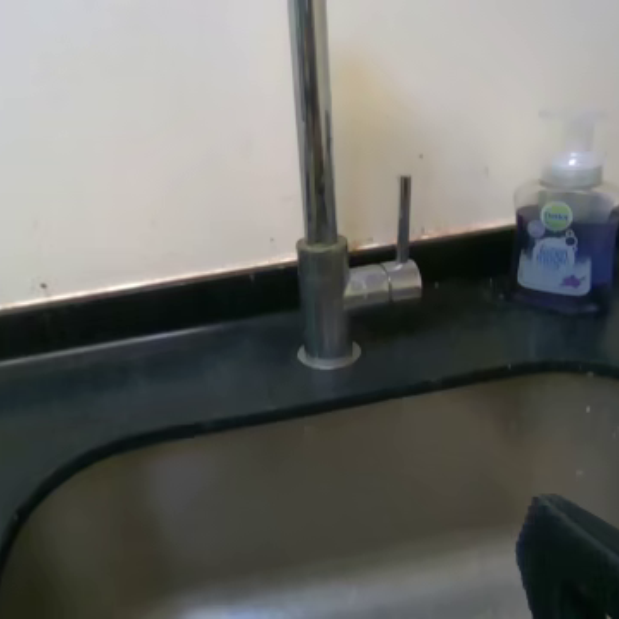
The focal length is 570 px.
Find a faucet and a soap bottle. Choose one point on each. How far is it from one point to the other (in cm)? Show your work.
Faucet: at (339, 289), depth ~ 42.1 cm
Soap bottle: at (571, 207), depth ~ 45.4 cm
Offset across the image ~ 20.6 cm
Depth offset = 45.4 - 42.1 = 3.3 cm
Straight-line distance = sqrt(offset across the image**2 + depth offset**2) = sqrt(20.6**2 + 3.3**2) = 20.9 cm
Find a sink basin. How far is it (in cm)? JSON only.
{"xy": [343, 513], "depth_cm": 44.7}
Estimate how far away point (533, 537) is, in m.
0.095
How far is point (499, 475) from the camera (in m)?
0.456
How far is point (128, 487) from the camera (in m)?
0.398
